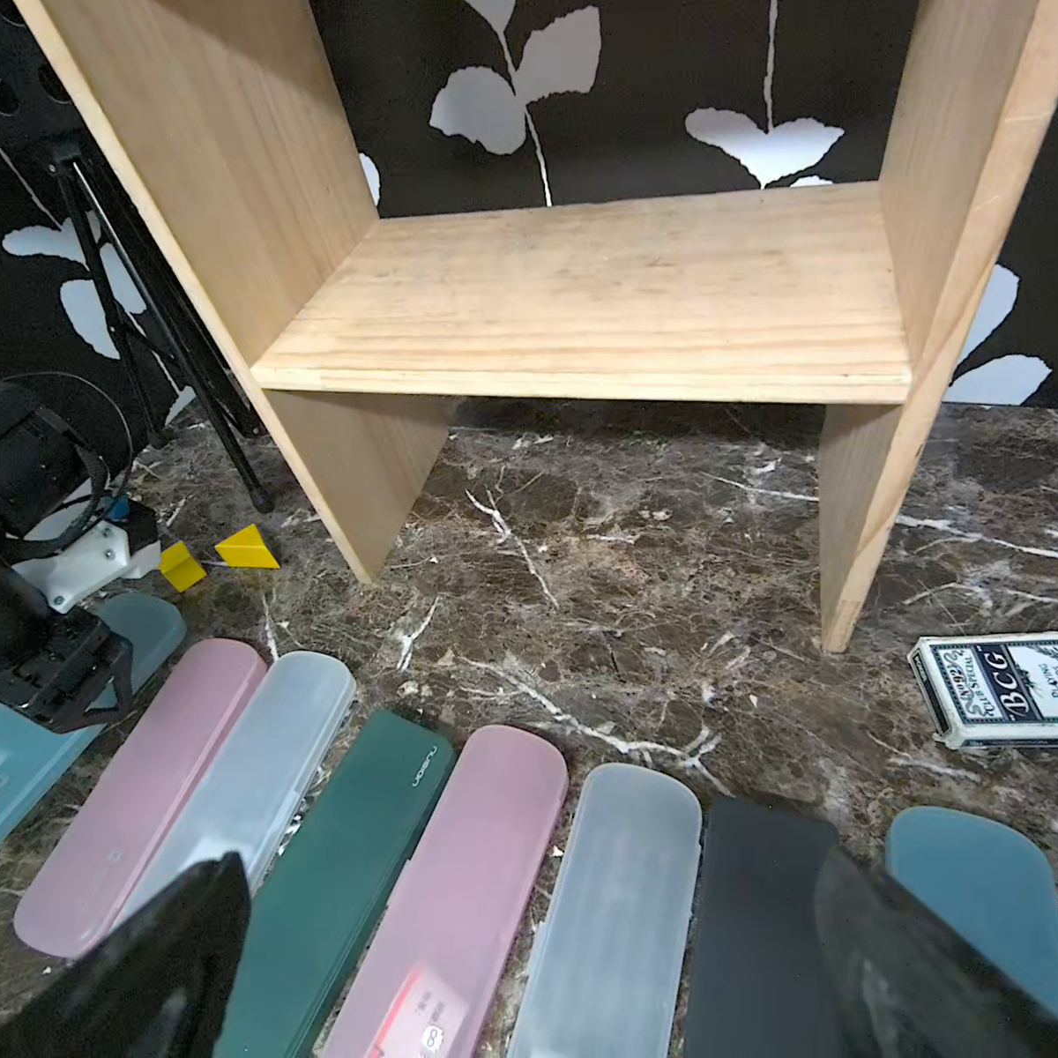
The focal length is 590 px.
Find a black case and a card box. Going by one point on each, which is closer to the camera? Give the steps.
Black case: pixel (752, 917), depth ≈ 31.2 cm
Card box: pixel (1018, 690), depth ≈ 36.3 cm
Compare the depths: 31.2 < 36.3
Closer to the camera: black case
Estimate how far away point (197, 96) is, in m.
0.325
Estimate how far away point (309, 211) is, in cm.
42.1
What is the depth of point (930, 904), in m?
0.309
